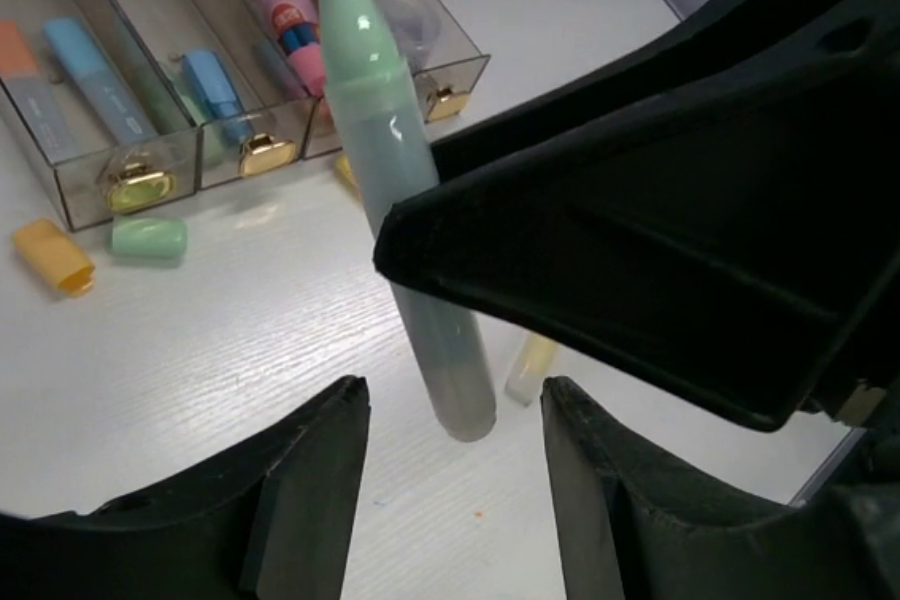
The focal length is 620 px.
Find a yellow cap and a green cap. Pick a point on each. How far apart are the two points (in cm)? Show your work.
Yellow cap: pixel (45, 246), depth ≈ 33.6 cm
Green cap: pixel (135, 238), depth ≈ 35.8 cm
Difference across the image ≈ 3.8 cm
Depth difference = 35.8 - 33.6 = 2.2 cm
Distance = √(difference across the image² + depth difference²) = √(3.8² + 2.2²) = 4.4 cm
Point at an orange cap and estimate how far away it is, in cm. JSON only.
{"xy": [2, 40], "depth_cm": 37.2}
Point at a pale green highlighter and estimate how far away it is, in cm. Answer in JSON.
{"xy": [369, 89], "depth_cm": 10.2}
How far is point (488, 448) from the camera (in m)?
0.410
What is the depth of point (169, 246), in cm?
36.8
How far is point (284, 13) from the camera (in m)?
0.455
